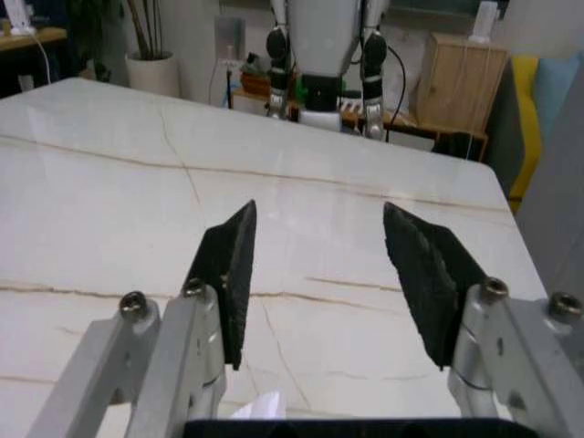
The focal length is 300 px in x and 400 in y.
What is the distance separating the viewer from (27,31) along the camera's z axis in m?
1.47

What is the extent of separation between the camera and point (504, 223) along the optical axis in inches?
20.45

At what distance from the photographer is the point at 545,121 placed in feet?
5.13

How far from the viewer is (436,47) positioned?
171.2 centimetres

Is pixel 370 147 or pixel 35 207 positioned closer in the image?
pixel 35 207

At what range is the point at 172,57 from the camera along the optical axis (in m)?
2.35

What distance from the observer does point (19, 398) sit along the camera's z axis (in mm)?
278

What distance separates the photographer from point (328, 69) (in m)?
0.79

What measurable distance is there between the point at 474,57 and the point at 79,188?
6.444 ft

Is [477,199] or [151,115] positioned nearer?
[477,199]

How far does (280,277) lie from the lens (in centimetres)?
40.4

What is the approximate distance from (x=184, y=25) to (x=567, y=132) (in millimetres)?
2550

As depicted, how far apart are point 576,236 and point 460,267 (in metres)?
1.34

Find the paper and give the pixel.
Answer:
(260, 407)

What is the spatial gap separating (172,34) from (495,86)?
244.7 centimetres

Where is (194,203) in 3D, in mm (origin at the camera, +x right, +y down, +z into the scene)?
(-166, -17, 511)

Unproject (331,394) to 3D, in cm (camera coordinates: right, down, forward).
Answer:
(4.2, 13.6, 29.8)

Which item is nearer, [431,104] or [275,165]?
[275,165]
